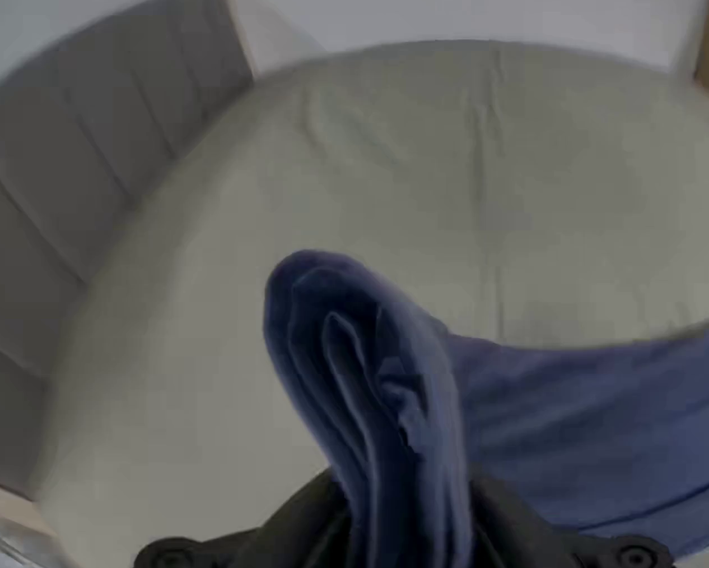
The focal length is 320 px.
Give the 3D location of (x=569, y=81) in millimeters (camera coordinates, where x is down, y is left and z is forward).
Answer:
(-369, -360, 401)

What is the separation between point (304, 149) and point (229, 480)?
16.46 inches

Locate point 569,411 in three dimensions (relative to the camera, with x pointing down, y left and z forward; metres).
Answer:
(0.072, -0.121, 0.142)

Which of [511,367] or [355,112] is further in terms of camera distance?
[355,112]

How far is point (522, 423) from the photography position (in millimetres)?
148

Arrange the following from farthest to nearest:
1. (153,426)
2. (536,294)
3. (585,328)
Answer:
(153,426), (536,294), (585,328)

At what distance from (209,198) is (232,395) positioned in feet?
1.113

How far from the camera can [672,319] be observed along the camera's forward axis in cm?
14.5

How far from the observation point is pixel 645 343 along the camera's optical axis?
14.4 centimetres

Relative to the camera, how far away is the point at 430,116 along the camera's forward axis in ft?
1.310

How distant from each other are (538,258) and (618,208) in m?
0.109

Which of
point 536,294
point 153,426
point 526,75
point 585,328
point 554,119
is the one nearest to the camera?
point 585,328

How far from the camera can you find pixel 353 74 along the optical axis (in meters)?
0.662

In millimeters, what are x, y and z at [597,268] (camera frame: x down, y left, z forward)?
(-15, -179, 190)

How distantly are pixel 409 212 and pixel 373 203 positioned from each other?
0.042 meters

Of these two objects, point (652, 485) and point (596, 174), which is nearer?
point (652, 485)

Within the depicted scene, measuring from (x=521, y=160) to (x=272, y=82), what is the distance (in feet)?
3.016

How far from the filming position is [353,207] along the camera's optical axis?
316mm

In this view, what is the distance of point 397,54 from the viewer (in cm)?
70.2

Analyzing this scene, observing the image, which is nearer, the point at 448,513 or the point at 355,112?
the point at 448,513

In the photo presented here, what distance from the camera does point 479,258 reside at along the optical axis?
23.1 cm

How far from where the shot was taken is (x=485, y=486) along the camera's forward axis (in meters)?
0.066

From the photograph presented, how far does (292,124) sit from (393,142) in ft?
0.832
